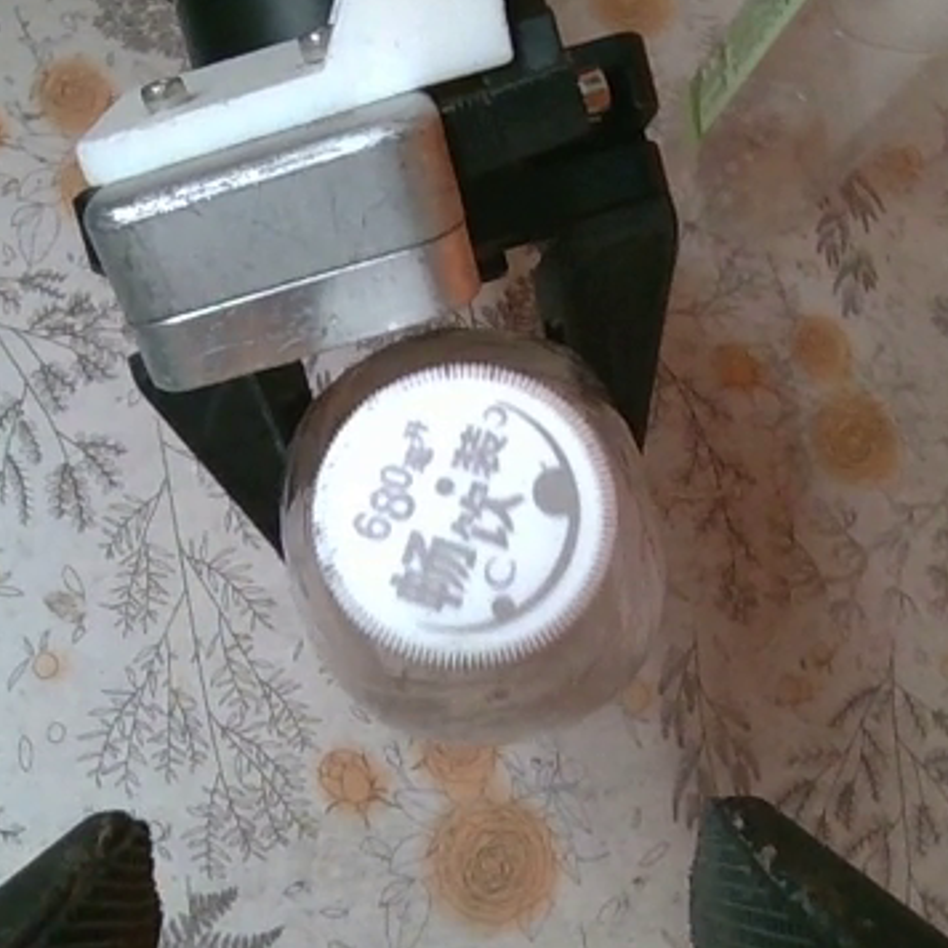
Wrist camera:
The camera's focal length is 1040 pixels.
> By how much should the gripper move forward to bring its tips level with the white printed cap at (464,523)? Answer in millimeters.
The white printed cap at (464,523) is 14mm ahead.
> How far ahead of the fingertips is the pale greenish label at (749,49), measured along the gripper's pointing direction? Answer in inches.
12.3in in the pointing direction.
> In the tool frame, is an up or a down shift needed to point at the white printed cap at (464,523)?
You'd move up.
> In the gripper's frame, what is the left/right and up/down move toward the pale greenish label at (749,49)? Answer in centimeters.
Shift 11.4cm right and 5.2cm up.
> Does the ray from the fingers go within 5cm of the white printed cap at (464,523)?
yes
